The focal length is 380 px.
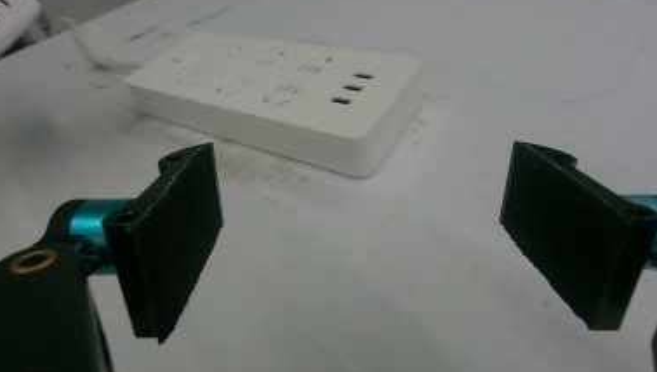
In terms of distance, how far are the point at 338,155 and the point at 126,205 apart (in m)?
0.141

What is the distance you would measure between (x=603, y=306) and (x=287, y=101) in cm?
18.9

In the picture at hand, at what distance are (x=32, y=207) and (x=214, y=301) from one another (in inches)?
6.53

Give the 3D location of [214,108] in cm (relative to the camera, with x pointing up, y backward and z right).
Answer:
(5.0, -24.3, -7.3)

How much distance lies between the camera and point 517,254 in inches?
6.47

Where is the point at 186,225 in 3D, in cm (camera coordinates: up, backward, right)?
(-0.9, -8.8, -3.3)

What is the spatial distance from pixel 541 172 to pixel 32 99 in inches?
17.66

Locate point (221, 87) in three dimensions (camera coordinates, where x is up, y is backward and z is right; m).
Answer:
(0.066, -0.255, -0.072)

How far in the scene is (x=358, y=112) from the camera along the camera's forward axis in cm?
20.8

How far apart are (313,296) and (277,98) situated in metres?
0.124

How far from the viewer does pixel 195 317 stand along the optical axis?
17.0cm

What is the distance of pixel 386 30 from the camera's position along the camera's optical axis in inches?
13.37

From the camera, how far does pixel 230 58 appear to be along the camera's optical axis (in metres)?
0.285

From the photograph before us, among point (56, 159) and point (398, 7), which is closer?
point (56, 159)

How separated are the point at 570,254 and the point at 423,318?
0.266 feet

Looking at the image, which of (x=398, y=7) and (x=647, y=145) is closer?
(x=647, y=145)

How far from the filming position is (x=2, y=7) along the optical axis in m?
0.199

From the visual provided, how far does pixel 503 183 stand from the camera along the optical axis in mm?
193

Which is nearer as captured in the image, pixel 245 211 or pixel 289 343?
pixel 289 343

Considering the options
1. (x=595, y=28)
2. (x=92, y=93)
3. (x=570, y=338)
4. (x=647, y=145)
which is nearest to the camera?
(x=570, y=338)

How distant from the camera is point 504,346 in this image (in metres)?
0.139

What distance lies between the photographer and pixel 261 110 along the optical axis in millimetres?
226

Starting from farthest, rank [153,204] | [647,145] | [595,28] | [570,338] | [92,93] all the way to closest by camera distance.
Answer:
[92,93] → [595,28] → [647,145] → [570,338] → [153,204]
